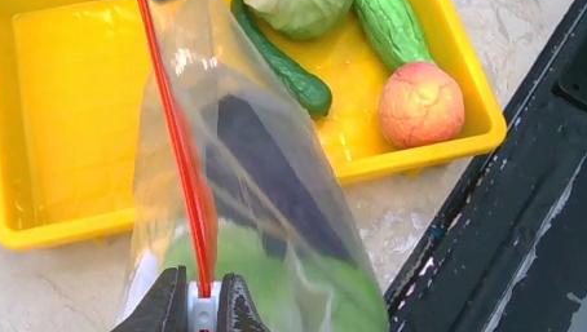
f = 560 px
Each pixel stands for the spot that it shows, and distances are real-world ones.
Distance from the point at <40, 204> to the point at <96, 323>? -> Best guess: 10.3 centimeters.
Tell me if the point at <537, 209> is nearer to the camera than 100 centimeters. -> Yes
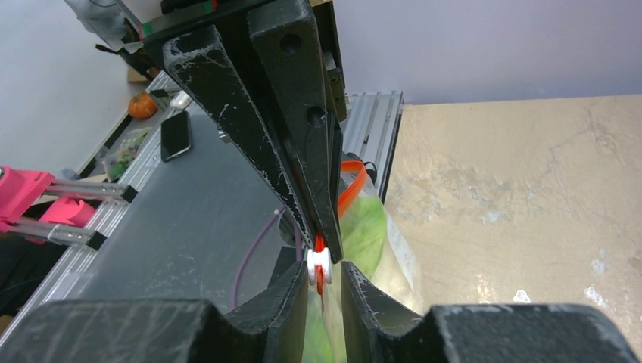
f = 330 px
Distance from the point at <126, 197> to the point at <214, 299>? -> Best guess: 34.2 centimeters.
Tell me if the point at <602, 217> is nearer to the camera than 60 centimeters. -> Yes
